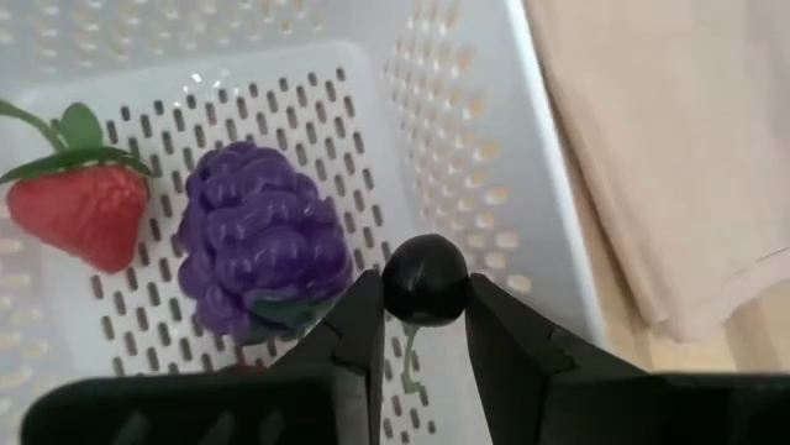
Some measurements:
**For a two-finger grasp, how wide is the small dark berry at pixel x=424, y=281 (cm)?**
2 cm, roughly.

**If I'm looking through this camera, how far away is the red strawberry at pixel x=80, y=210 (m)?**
The red strawberry at pixel x=80, y=210 sits about 0.11 m away.

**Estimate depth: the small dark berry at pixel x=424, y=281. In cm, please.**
Its depth is about 9 cm.

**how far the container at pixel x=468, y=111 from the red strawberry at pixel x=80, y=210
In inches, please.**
Around 4 in.

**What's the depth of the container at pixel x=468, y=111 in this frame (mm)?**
Roughly 97 mm from the viewpoint.

